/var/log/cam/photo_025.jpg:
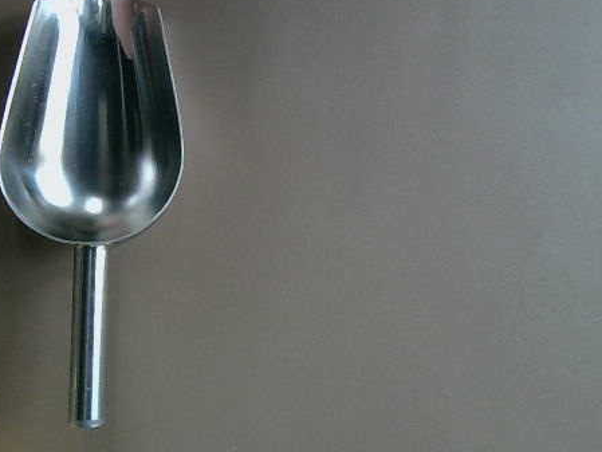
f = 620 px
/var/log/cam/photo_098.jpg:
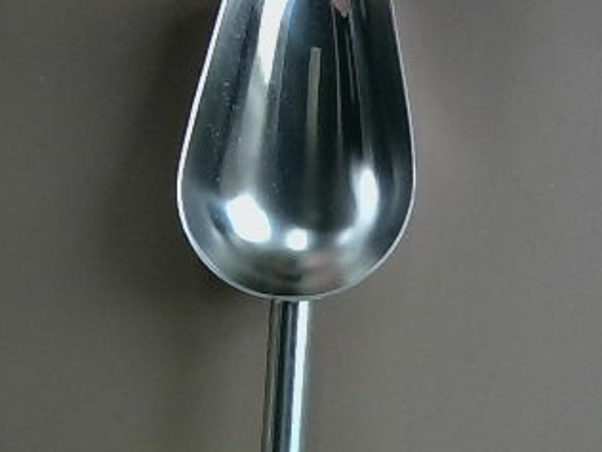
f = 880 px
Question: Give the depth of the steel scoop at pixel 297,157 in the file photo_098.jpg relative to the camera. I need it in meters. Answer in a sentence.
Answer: The depth of the steel scoop at pixel 297,157 in the file photo_098.jpg is 0.383 metres.

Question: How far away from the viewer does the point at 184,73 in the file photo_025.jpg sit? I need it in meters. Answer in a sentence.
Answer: Looking through the camera, the point at 184,73 in the file photo_025.jpg is about 0.369 metres away.

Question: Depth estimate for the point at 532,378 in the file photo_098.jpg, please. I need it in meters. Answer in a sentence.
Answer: The point at 532,378 in the file photo_098.jpg is at a depth of 0.390 metres.

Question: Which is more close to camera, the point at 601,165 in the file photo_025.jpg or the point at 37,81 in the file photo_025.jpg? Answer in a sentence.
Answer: Of the point at 601,165 in the file photo_025.jpg and the point at 37,81 in the file photo_025.jpg, the camera is closer to the point at 37,81 in the file photo_025.jpg.

